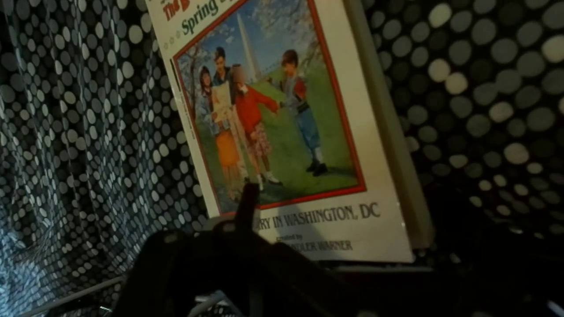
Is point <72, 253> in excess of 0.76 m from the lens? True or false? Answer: false
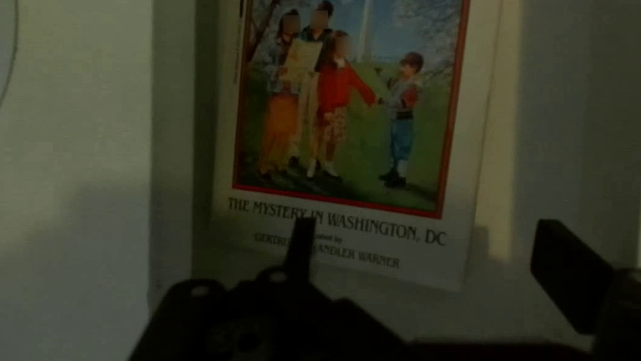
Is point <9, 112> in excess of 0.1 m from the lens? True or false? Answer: true
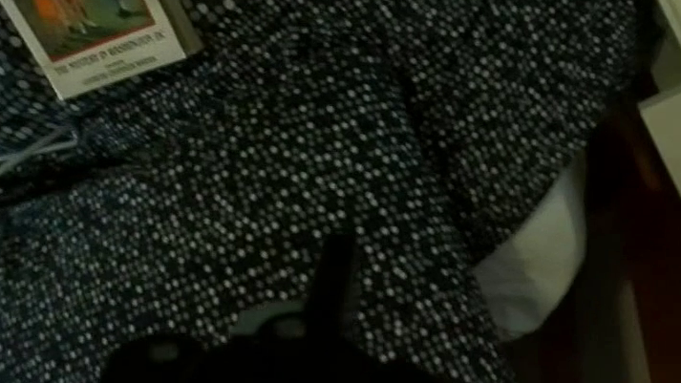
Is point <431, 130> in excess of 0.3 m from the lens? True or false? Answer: true
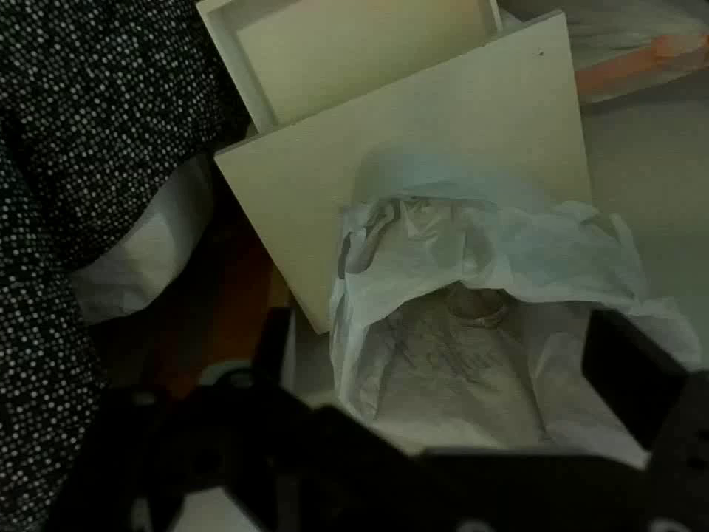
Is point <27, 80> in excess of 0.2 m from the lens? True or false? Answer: true
